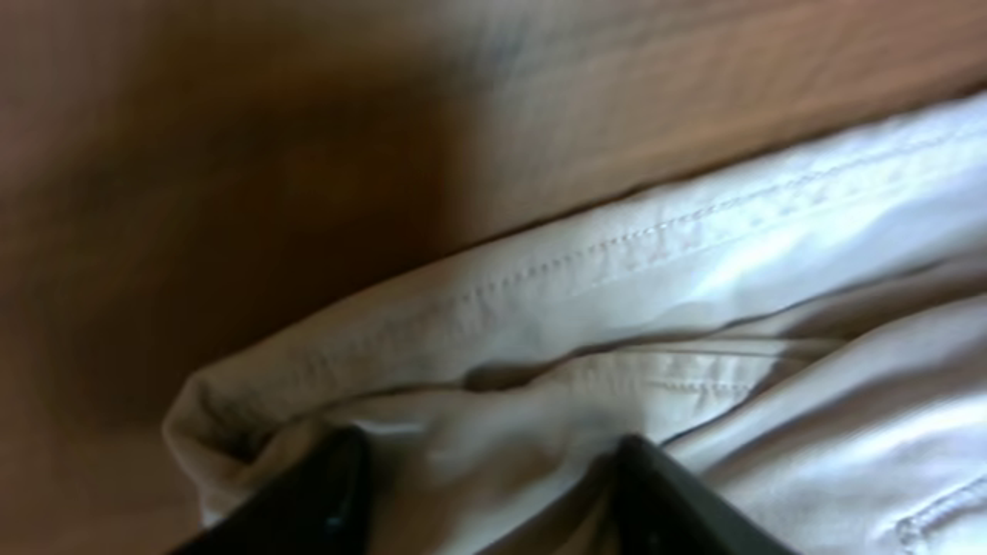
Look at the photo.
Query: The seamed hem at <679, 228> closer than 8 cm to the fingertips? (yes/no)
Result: Yes.
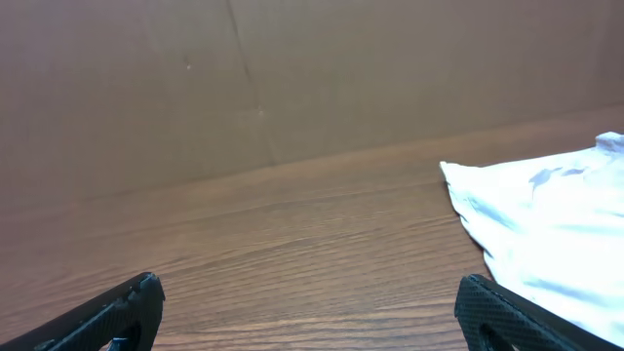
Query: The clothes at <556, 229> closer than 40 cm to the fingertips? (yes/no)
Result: Yes.
